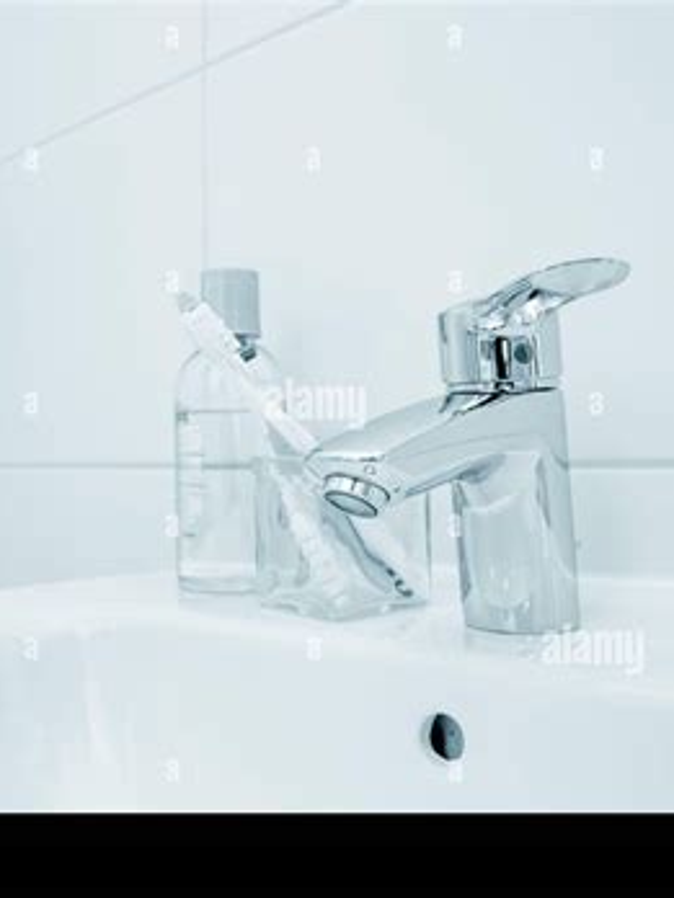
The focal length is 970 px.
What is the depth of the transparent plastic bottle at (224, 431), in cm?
54.4
